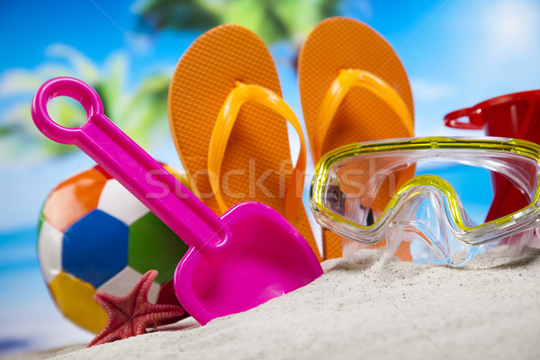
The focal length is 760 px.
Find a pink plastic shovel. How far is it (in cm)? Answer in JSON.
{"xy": [215, 242], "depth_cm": 51.8}
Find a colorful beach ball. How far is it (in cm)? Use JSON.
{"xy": [103, 247], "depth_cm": 56.3}
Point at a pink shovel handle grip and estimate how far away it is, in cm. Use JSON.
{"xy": [130, 166], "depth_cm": 50.4}
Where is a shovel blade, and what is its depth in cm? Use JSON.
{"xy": [245, 265], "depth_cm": 53.4}
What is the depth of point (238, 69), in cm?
64.2
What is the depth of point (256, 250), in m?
0.542
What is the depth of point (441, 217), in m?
0.511
